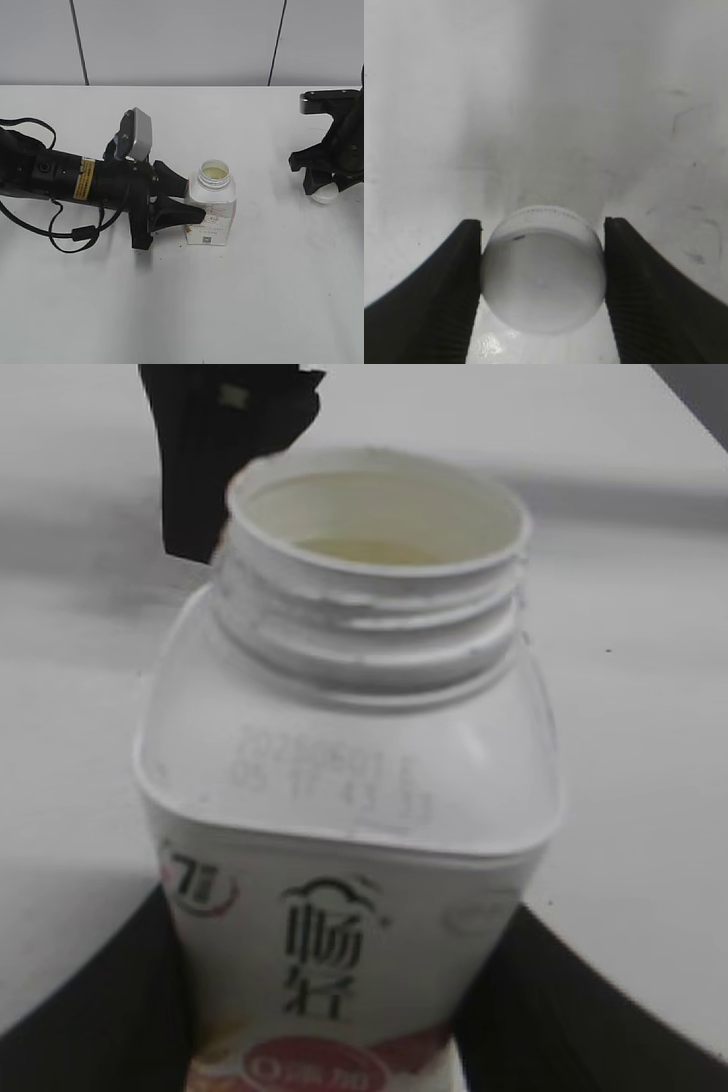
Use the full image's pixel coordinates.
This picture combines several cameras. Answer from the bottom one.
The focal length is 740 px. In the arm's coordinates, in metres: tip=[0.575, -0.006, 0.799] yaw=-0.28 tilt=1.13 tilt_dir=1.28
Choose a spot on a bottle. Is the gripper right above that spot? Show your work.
Bottle: pixel (349, 819)
Where the gripper would land: (327, 923)
Offset right in the picture ≈ 0.001 m
Offset up in the picture ≈ -0.010 m, ignoring height (the point only appears above the landing spot because of the viewpoint)
Picture right, in the arm's axes = (cos(yaw), sin(yaw)) = (cos(-0.28), sin(-0.28)) = (0.961, -0.276)
Picture up, in the arm's axes = (-sin(yaw), cos(yaw)) = (0.276, 0.961)
Move = offset right × picture right + offset up × picture up = 0.001 × (0.961, -0.276) + (-0.010) × (0.276, 0.961) = (-0.002, -0.010) m
Goal = tip + move = (0.575, -0.006) + (-0.002, -0.010) = (0.573, -0.016) m
Distance to move = √((-0.002)² + (-0.010)²) = 0.010 m
Lined up (within 0.02 m)? 0.010 < 0.02, so yes
